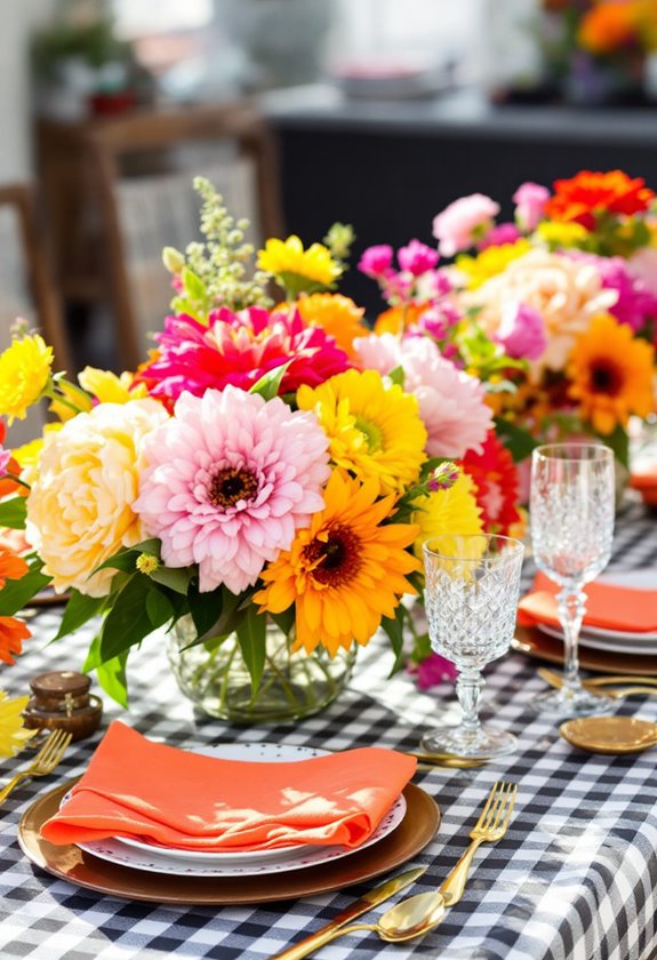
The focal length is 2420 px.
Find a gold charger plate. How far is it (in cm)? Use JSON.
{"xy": [224, 887], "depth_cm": 183.0}
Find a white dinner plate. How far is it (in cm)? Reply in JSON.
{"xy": [233, 860], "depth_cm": 184.4}
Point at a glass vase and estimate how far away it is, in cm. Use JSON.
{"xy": [277, 682], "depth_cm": 217.6}
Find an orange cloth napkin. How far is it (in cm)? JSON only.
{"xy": [226, 797], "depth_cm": 193.2}
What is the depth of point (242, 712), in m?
2.152
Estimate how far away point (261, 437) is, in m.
1.950
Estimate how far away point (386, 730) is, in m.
2.129
